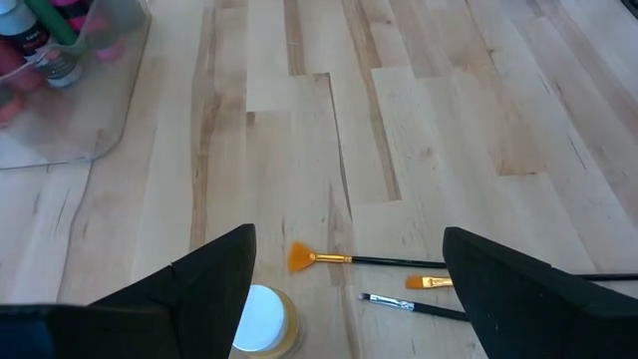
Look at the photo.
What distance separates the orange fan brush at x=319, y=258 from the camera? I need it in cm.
Depth: 24.6 centimetres.
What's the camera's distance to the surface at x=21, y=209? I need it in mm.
Depth: 274 millimetres.
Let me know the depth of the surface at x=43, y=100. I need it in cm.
33.3 centimetres, roughly.
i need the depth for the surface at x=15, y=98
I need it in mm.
It's 327 millimetres away.
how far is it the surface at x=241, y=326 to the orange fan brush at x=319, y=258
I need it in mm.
~115 millimetres
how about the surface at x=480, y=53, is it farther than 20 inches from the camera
nope
